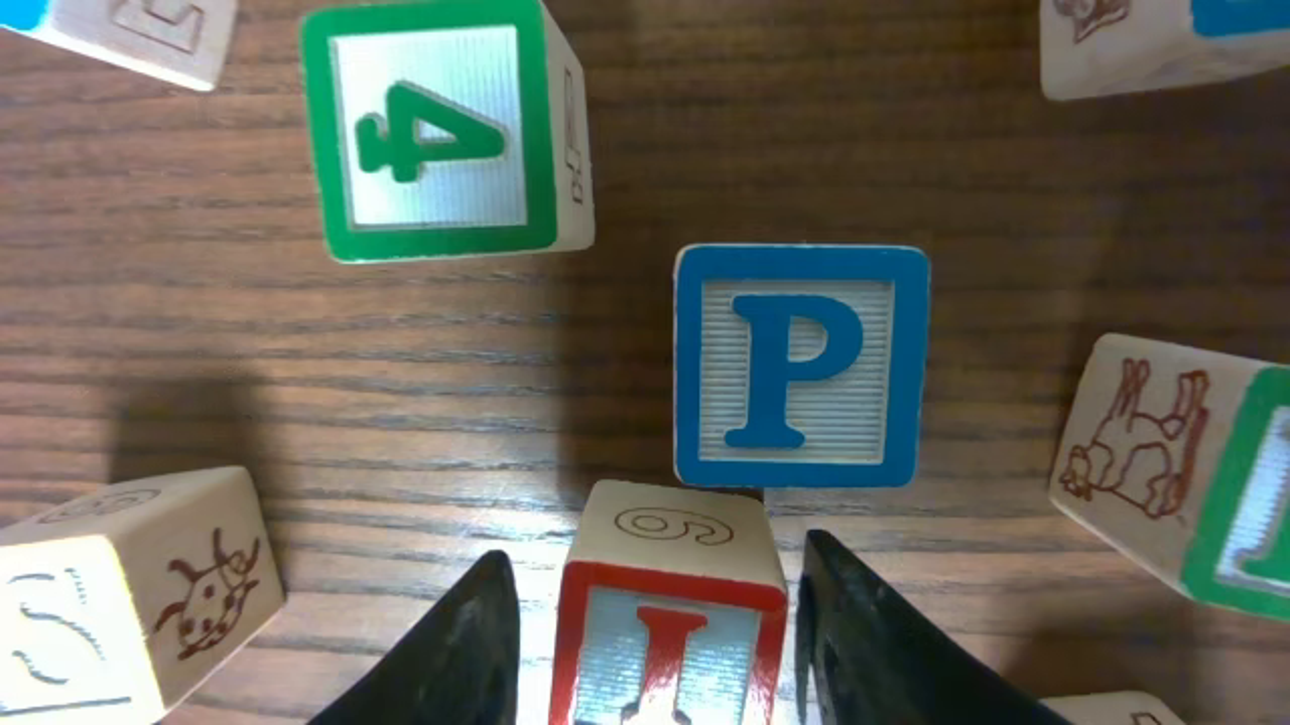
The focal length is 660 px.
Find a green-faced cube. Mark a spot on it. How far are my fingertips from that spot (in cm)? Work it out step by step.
Where the fingertips would meet: pixel (637, 599), depth ≈ 9.5 cm
Green-faced cube: pixel (1172, 472), depth ≈ 8.4 cm
Forward = object depth − fingertip depth = 8.4 − 9.5 = -1.1 cm
Right of the fingertips ≈ 6.9 cm
Down from the fingertips ≈ -2.0 cm
Distance = √(forward² + right² + down²) = √((-1.1)² + 6.9² + (-2.0)²) = 7.3 cm
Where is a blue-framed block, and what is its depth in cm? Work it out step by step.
Position in the image: (799, 313)
Edges: (676, 364), (924, 368)
Apparent span = √((924 − 676)² + (368 − 364)²) = 248 px
Physical span ≈ 3.0 cm
Depth = focal length × physical span ÷ apparent span = 660 × 3.0 ÷ 248 = 8.0 cm
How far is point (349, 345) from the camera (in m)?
0.115
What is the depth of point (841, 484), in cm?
8.1
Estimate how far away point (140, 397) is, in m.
0.120
